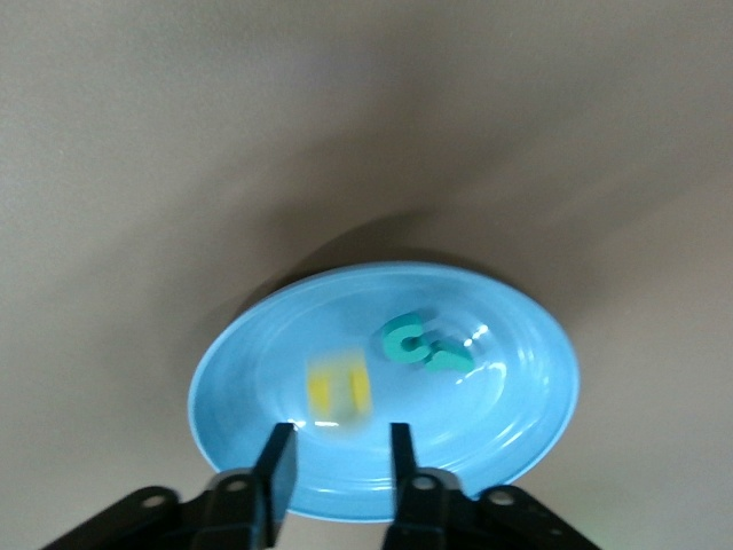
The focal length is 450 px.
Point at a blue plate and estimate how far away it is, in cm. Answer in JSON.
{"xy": [485, 423], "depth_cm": 26.1}
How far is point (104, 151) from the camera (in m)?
0.17
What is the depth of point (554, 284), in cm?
21.8
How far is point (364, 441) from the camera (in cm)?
26.6
